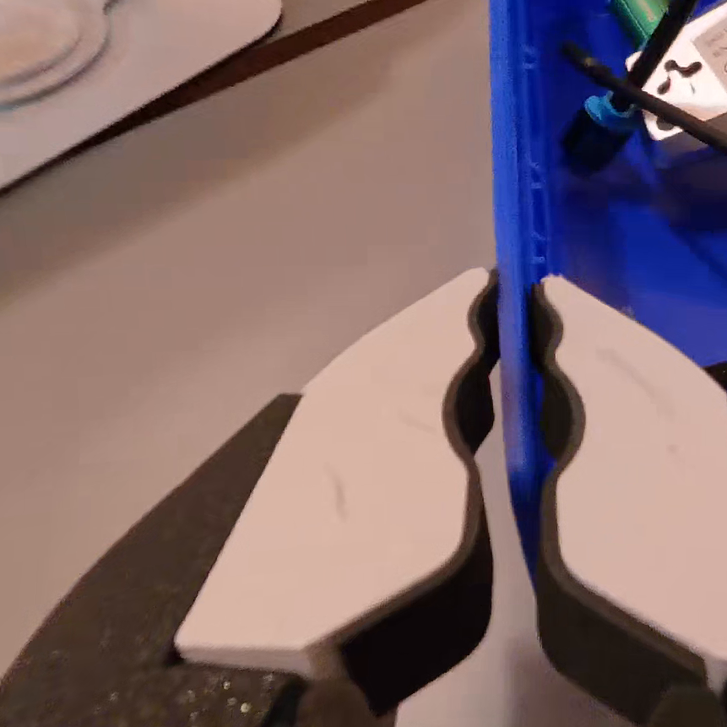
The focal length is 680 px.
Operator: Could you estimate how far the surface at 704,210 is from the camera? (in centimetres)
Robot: approximately 22.4 cm
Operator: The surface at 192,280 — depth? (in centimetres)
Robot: approximately 28.3 cm
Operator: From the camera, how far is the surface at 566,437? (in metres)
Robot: approximately 0.095 m
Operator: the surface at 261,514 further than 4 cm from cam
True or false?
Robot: true
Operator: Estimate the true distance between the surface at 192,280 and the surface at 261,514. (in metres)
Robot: approximately 0.213 m
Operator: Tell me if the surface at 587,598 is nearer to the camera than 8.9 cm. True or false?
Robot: true
